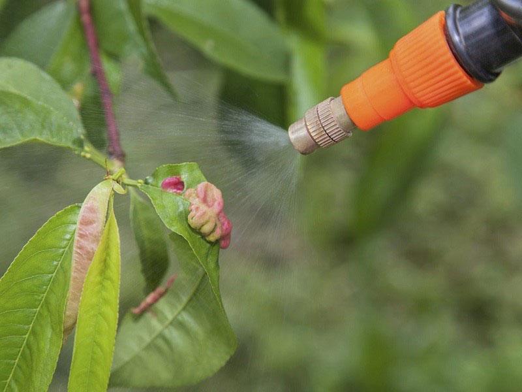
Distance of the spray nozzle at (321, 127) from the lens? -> The spray nozzle at (321, 127) appears at a camera distance of 34.8 cm.
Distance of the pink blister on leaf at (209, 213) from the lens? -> The pink blister on leaf at (209, 213) appears at a camera distance of 32.4 cm.
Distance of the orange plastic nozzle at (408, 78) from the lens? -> The orange plastic nozzle at (408, 78) appears at a camera distance of 34.1 cm.
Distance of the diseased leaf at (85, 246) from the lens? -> The diseased leaf at (85, 246) appears at a camera distance of 31.9 cm.
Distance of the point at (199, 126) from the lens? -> The point at (199, 126) appears at a camera distance of 40.2 cm.
